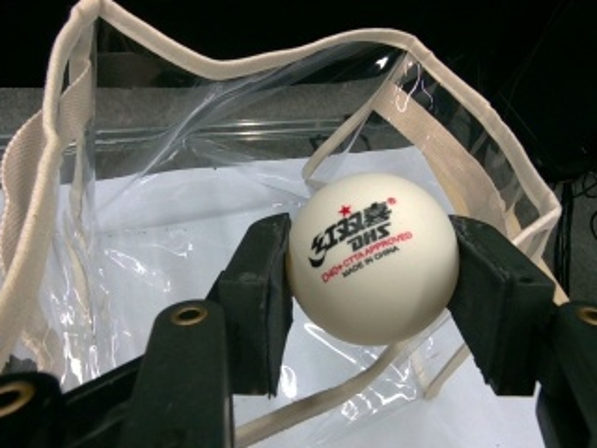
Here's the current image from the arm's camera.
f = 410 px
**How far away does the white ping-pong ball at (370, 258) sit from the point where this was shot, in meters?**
0.083

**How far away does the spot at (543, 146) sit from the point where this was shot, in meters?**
1.428

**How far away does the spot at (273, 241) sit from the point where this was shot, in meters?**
0.091

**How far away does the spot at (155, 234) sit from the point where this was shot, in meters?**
0.367

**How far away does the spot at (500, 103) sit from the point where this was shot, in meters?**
1.471

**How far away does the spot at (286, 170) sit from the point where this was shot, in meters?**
0.426

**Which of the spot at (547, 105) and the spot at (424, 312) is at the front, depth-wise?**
spot at (424, 312)

